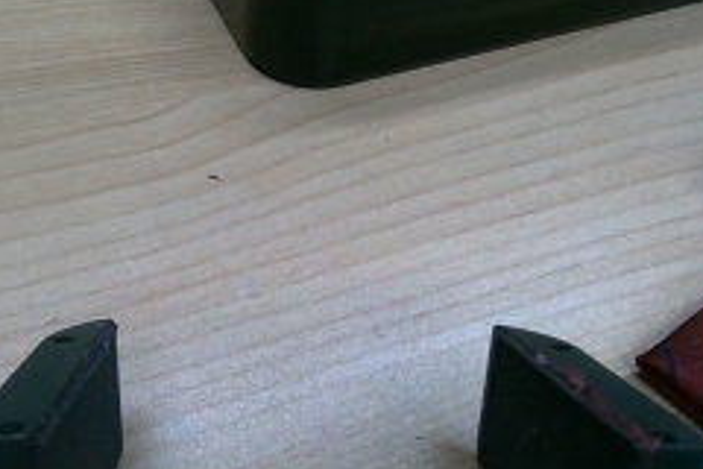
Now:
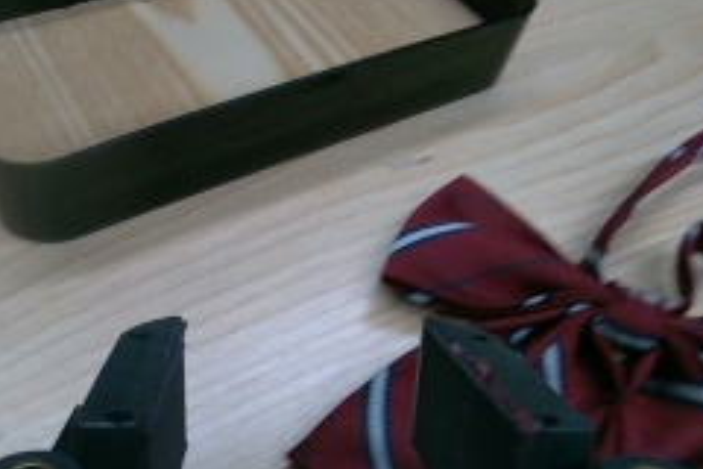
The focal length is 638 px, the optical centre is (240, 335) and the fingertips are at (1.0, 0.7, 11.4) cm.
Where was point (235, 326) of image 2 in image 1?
[548, 203]
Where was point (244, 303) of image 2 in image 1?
[552, 179]
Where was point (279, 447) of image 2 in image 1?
[620, 349]
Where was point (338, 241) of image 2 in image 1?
[666, 122]
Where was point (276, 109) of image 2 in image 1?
out of view
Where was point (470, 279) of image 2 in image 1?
out of view
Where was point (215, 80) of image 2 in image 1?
out of view
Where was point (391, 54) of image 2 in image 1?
out of view
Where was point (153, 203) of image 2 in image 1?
[428, 59]
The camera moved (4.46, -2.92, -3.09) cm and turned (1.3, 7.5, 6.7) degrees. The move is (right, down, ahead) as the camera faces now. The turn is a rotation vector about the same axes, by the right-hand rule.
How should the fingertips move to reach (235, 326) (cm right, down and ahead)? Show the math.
Same point in image 1: (548, 203)
Lens distortion: small
Corrected for the turn = (548, 203) rotated by (-1.3, -7.5, -6.7) degrees = (434, 196)
Shift in x = 434 − 235 = 199 px
Pixels from centre = 434 − 240 = 194 px
Depth = (focal length × move right − pixels from centre × move ahead) ÷ shift = (638 × 4.46 − 194 × (-3.09)) ÷ 199 = (2845.48 − (-599.46)) ÷ 199 = 3444.94 ÷ 199 = 17.3 cm
Right of the camera = (x − centre x) × depth ÷ focal length = (235 − 240) × 17.3 ÷ 638 = -0.1 cm
Down from the camera = (y − centre y) × depth ÷ focal length = (326 − 335) × 17.3 ÷ 638 = -0.2 cm
Offset = (right, down, depth) − fingertips = (-0.1, -0.2, 17.3) − (1.0, 0.7, 11.4) = (-1.1, -0.9, 5.9) cm
Between the fingers? no
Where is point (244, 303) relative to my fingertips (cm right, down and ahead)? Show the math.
Same point in image 1: (552, 179)
Lens distortion: small
Corrected for the turn = (552, 179) rotated by (-1.3, -7.5, -6.7) degrees = (435, 173)
Shift in x = 435 − 244 = 191 px
Pixels from centre = 435 − 240 = 195 px
Depth = (focal length × move right − pixels from centre × move ahead) ÷ shift = (638 × 4.46 − 195 × (-3.09)) ÷ 191 = (2845.48 − (-602.55)) ÷ 191 = 3448.03 ÷ 191 = 18.1 cm
Right of the camera = (x − centre x) × depth ÷ focal length = (244 − 240) × 18.1 ÷ 638 = 0.1 cm
Down from the camera = (y − centre y) × depth ÷ focal length = (303 − 335) × 18.1 ÷ 638 = -0.9 cm
Offset = (right, down, depth) − fingertips = (0.1, -0.9, 18.1) − (1.0, 0.7, 11.4) = (-0.9, -1.6, 6.7) cm
Between the fingers? no
